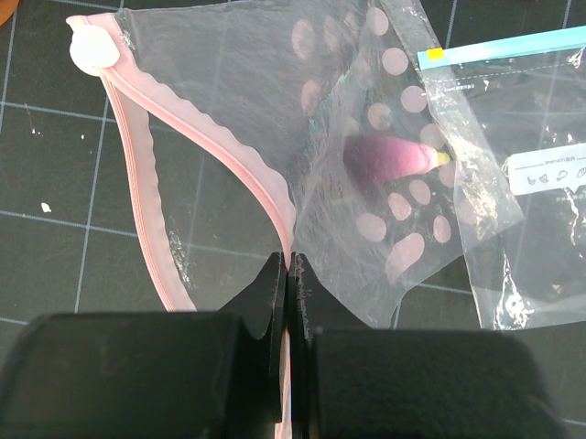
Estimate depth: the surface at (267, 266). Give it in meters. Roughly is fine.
About 0.13 meters.
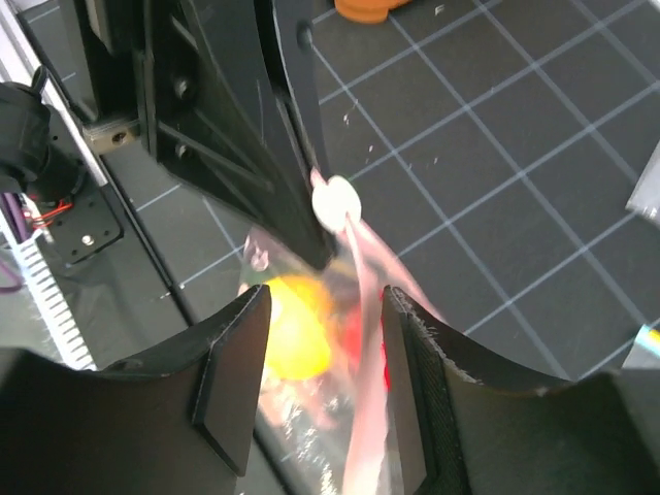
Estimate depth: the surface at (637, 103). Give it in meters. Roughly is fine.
About 0.49 meters.
